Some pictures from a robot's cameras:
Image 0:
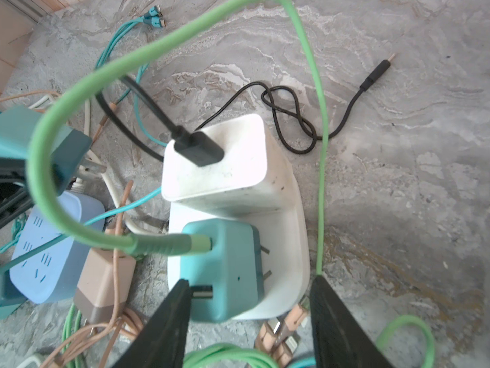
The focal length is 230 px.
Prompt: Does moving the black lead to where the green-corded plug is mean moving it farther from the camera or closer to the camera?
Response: closer

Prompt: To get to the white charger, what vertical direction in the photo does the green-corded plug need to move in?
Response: up

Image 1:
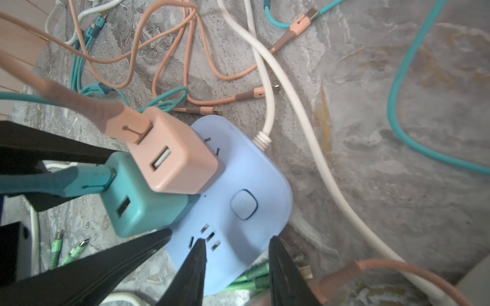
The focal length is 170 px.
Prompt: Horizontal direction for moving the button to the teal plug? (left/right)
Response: left

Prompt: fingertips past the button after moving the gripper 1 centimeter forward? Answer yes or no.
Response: No

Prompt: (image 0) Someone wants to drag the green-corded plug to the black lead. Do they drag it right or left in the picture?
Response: right

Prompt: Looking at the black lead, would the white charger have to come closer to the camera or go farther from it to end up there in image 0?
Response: farther

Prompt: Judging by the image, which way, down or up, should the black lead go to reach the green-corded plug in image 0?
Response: down

